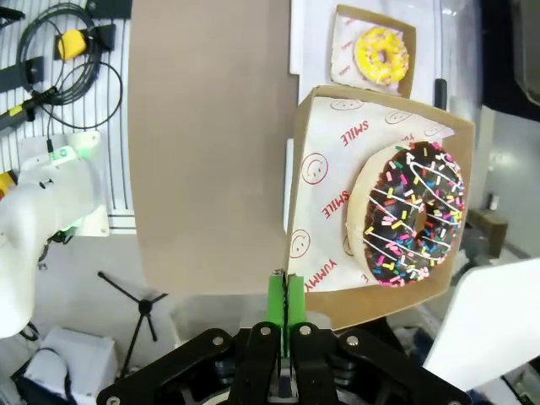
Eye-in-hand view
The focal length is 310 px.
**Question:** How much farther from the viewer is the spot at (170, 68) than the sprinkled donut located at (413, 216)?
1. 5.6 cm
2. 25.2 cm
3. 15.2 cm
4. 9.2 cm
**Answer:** 2. 25.2 cm

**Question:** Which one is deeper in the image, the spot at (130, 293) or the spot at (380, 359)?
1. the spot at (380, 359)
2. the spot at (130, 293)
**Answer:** 2. the spot at (130, 293)

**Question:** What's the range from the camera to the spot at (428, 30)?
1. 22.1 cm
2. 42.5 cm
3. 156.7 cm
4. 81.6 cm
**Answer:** 2. 42.5 cm

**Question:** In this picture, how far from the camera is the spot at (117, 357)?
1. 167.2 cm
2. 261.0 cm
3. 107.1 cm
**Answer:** 1. 167.2 cm

